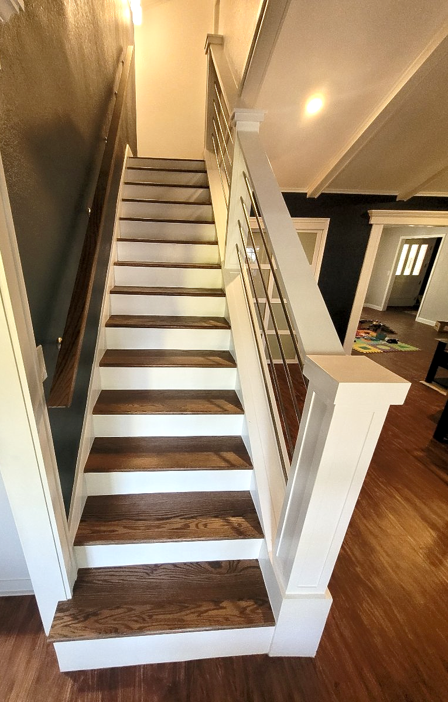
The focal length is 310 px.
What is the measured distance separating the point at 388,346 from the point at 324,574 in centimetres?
509

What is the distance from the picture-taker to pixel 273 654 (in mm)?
1231

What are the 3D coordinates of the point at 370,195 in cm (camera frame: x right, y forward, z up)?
(177, 377, 188)

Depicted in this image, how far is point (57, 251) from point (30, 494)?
2.87 feet

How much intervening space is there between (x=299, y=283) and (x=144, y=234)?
1632 mm

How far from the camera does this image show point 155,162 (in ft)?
9.80

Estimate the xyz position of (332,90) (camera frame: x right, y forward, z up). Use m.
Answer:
(0.71, 2.05, 1.71)

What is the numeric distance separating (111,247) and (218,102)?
1.89 m

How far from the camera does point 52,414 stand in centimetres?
111

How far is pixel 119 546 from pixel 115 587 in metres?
0.15

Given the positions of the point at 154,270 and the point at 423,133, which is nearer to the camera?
the point at 154,270

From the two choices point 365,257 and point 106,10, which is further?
point 365,257

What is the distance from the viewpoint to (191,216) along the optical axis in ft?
8.05

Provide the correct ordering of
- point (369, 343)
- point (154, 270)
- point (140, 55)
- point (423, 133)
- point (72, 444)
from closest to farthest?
point (72, 444) → point (154, 270) → point (423, 133) → point (140, 55) → point (369, 343)

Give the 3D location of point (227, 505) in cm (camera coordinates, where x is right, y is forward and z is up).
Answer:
(2, 144, -71)

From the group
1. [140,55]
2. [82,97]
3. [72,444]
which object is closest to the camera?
[72,444]

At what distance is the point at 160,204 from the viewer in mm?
2395

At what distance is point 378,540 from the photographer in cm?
178

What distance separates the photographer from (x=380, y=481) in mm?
2225

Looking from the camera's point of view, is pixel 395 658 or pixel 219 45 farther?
pixel 219 45

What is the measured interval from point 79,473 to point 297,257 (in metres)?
1.21

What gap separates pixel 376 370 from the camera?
83 cm

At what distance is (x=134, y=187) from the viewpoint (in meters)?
2.53
